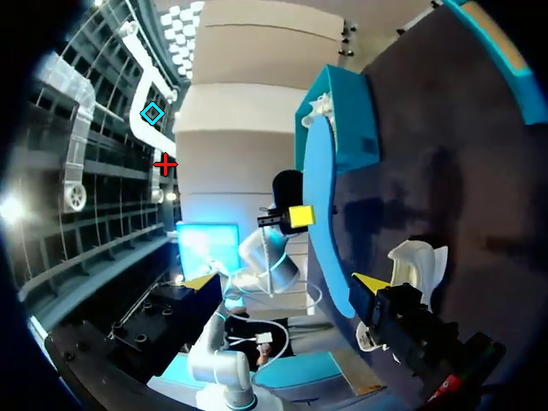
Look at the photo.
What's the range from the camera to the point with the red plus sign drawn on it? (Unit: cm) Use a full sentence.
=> The camera sees the point with the red plus sign drawn on it at a depth of 552.7 centimetres.
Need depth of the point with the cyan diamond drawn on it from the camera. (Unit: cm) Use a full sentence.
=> From the viewpoint of this photo, the point with the cyan diamond drawn on it is 402.0 centimetres away.
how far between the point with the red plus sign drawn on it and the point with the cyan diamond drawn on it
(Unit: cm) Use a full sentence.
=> Straight-line distance, the point with the red plus sign drawn on it to the point with the cyan diamond drawn on it: 209.2 centimetres.
